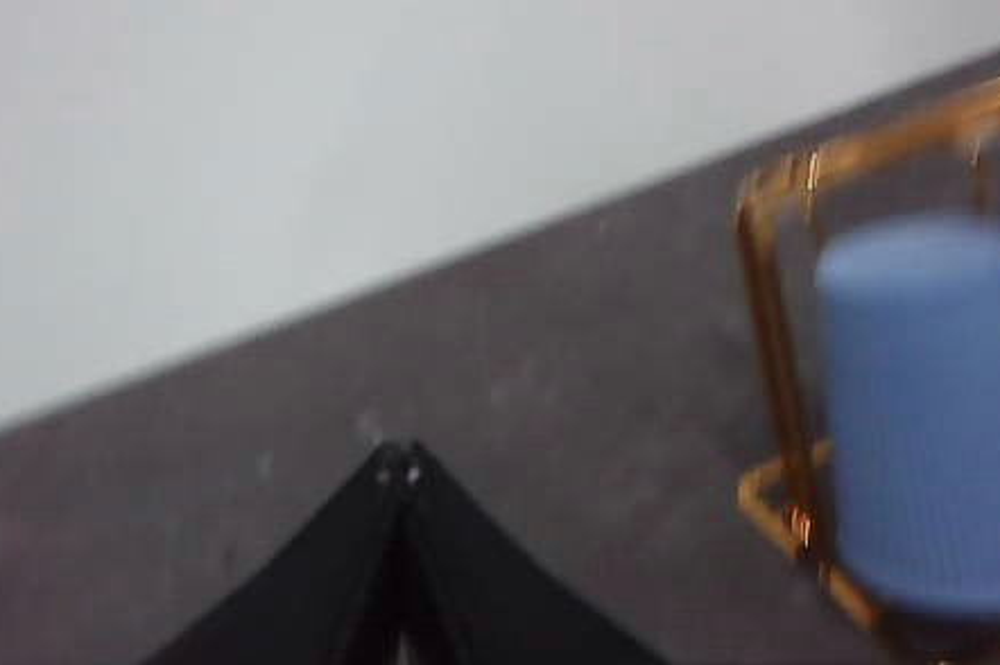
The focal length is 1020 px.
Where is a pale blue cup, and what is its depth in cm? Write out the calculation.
Location: (967, 501)
Edge pixels: (946, 215), (977, 616)
Span in pixels = √((977 - 946)² + (616 - 215)²) = 402 px
True span ≈ 12.7 cm
Depth = focal length × true span / span in pixels = 1020 × 12.7 / 402 = 32.2 cm
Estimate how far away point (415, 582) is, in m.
0.105
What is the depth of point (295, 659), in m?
0.080
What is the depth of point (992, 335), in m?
0.304
